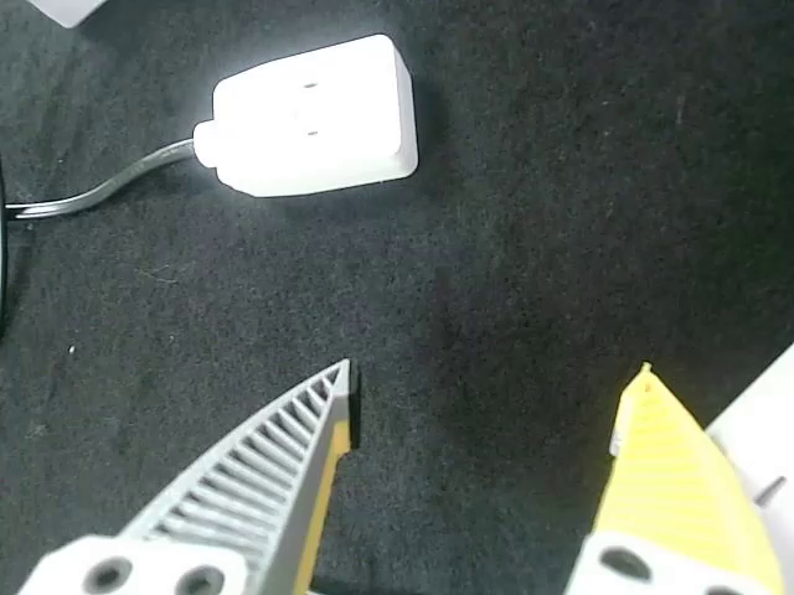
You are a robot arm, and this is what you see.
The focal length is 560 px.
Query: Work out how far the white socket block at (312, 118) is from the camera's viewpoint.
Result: ~11.6 cm
